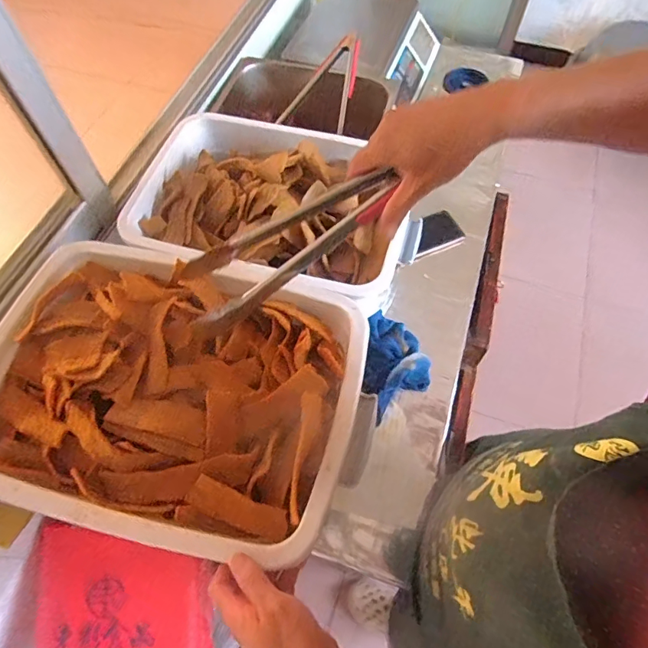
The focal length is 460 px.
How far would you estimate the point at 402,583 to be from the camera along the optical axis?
614 millimetres

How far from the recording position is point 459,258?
0.853 meters

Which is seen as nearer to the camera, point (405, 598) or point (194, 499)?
point (194, 499)

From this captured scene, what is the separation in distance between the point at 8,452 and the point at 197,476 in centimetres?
21.6

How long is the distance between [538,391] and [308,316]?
135.7 cm

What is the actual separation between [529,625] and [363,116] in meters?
0.863

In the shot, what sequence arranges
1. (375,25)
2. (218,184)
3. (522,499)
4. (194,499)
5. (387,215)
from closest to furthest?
(522,499) < (387,215) < (194,499) < (218,184) < (375,25)

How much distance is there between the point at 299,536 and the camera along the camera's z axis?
16.97 inches

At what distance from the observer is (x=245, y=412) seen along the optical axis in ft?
1.571

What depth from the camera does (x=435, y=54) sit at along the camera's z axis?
3.561ft

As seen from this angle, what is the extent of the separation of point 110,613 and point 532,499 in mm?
670

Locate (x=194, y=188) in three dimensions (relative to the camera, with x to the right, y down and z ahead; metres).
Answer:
(-0.191, -0.199, 0.674)

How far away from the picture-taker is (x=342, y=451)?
0.471 m

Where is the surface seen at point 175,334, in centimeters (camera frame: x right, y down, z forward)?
(-16.7, 1.2, 51.2)

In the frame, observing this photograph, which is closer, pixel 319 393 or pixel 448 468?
pixel 319 393

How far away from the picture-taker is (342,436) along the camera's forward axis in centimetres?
47.8

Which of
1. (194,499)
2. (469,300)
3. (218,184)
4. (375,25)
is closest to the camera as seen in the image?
(194,499)

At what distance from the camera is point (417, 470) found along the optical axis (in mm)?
677

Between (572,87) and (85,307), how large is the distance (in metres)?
0.538

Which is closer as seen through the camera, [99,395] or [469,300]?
[99,395]

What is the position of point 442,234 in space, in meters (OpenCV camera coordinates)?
(0.226, -0.172, 0.875)

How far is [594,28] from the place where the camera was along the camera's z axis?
2217mm

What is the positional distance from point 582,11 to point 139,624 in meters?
2.884
